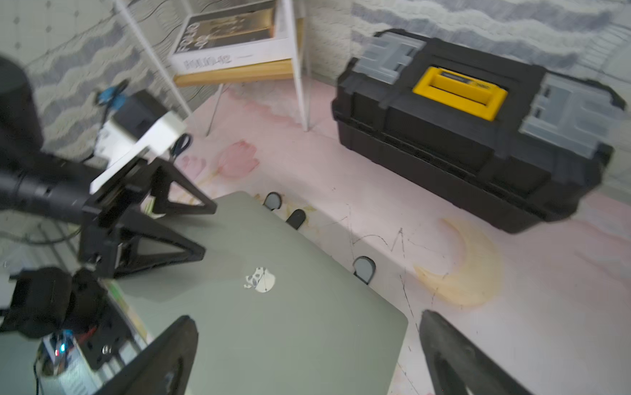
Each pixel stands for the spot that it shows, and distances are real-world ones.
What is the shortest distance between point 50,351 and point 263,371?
49.3 cm

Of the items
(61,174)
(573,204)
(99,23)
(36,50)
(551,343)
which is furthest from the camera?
(99,23)

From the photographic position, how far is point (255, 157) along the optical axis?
0.602 meters

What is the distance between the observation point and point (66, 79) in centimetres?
49.1

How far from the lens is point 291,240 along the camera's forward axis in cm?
33.2

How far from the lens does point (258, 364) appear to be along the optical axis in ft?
0.666

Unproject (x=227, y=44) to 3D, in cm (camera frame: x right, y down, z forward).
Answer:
(-18.3, -29.3, 48.2)

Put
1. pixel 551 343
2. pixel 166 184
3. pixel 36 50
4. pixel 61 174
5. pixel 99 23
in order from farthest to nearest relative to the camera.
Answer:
pixel 99 23, pixel 36 50, pixel 551 343, pixel 166 184, pixel 61 174

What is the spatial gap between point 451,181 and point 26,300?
0.697m

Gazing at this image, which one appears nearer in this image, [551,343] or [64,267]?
[551,343]

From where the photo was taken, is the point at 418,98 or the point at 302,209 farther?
the point at 302,209

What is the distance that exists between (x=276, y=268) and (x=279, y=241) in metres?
0.045

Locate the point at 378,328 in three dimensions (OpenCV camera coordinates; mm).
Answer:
(69, 134, 273)

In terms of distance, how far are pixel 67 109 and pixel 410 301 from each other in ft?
2.652

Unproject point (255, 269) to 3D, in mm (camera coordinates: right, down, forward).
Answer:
(-70, 76, 275)

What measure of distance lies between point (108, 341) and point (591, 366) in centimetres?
76.7

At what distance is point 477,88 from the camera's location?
38.8 cm

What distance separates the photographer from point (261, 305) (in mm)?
243

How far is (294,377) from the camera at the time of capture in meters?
0.206

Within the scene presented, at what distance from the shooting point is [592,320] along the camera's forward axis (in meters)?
0.390

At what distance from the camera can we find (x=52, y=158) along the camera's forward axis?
0.210 metres

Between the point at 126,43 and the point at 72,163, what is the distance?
50.7cm
